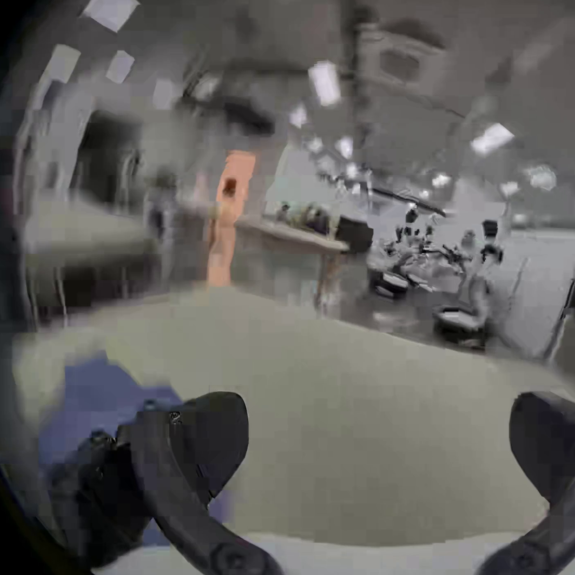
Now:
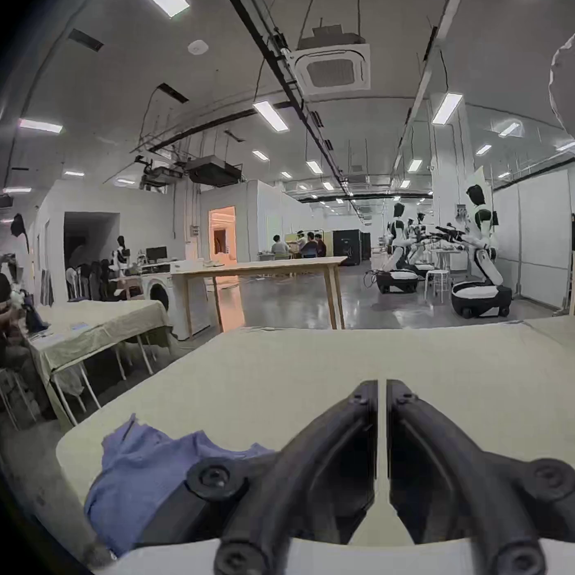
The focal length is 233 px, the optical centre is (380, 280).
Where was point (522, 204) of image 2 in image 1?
[529, 252]
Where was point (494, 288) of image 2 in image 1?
[478, 320]
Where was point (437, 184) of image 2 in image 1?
[456, 205]
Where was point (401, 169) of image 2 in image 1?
[426, 179]
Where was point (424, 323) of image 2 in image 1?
[399, 332]
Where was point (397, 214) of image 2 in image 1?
[408, 220]
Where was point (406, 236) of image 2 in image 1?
[409, 244]
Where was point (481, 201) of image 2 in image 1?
[492, 237]
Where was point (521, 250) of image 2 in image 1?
[514, 295]
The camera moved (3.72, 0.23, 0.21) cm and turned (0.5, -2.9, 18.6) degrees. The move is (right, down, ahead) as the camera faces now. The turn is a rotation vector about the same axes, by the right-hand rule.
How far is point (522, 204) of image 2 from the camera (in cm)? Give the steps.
In image 1: (529, 252)
Lens distortion: too large to triangulate
Depth by eye ≈ 293.8 cm
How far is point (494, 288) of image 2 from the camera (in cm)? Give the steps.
In image 1: (478, 320)
Lens distortion: too large to triangulate
Depth by eye ≈ 247.5 cm
